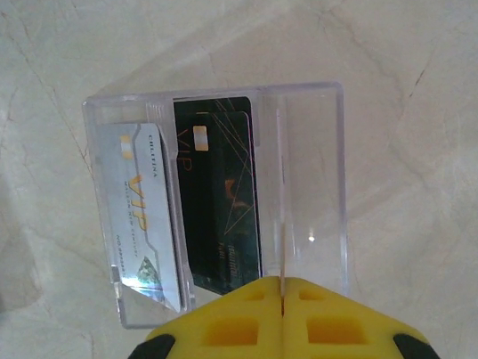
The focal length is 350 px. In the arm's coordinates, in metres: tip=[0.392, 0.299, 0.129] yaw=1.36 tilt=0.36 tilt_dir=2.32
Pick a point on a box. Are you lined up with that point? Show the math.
Box: at (308, 92)
Where the gripper would land: (253, 230)
Error right in the picture ≈ 0.040 m
Error up in the picture ≈ 0.059 m
Picture right, in the arm's axes = (cos(yaw), sin(yaw)) = (cos(1.36), sin(1.36)) = (0.209, 0.978)
Picture up, in the arm's axes = (-sin(yaw), cos(yaw)) = (-0.978, 0.209)
Move = error right · picture right + error up · picture up = 0.040 · (0.209, 0.978) + 0.059 · (-0.978, 0.209) = (-0.049, 0.051) m
Target = tip + move = (0.392, 0.299) + (-0.049, 0.051) = (0.343, 0.350) m
Length of the move = √((-0.049)² + 0.051²) = 0.071 m
Lined up (within 0.02 m)? 0.071 ≥ 0.02, so no
